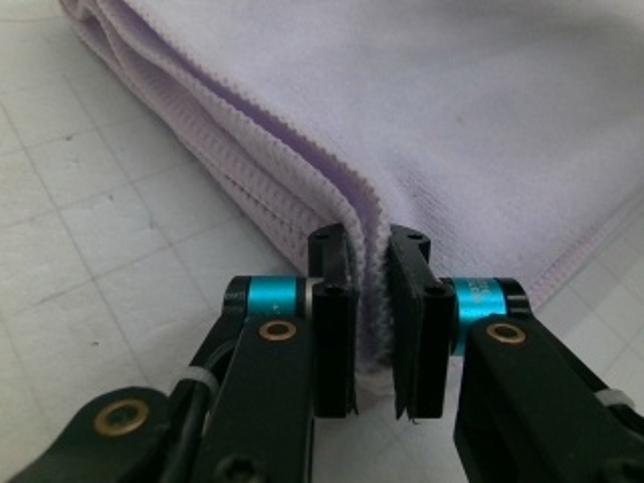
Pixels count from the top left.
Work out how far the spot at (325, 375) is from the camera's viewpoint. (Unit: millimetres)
It's 77 mm away.
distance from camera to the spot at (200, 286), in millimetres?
It's 112 mm away.
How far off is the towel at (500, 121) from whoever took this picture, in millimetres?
The camera is 173 mm from the towel at (500, 121).
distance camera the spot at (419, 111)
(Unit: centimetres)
That's 16.3 cm.
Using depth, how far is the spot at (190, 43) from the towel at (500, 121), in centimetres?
I'd say 12.0 cm.
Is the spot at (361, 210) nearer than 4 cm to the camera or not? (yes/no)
no
